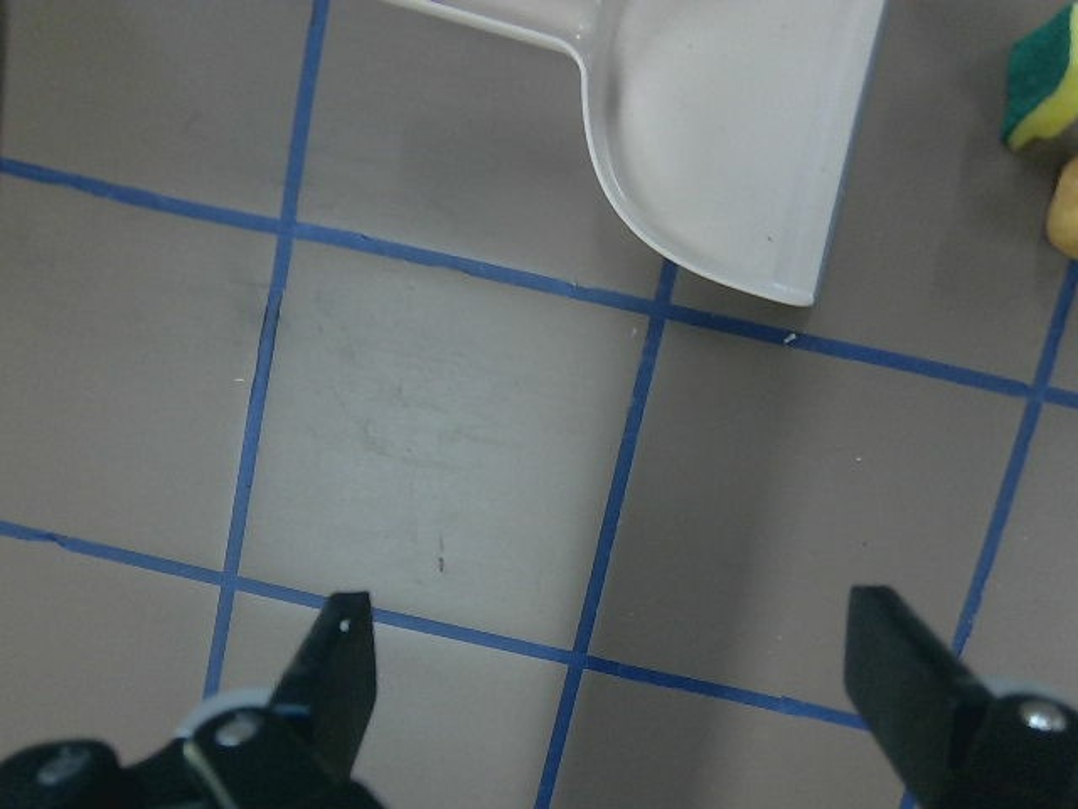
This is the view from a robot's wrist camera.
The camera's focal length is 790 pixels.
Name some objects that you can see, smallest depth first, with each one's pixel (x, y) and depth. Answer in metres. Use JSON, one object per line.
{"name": "green and yellow sponge", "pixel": [1043, 66], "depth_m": 0.431}
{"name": "white plastic dustpan", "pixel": [718, 132], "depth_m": 0.469}

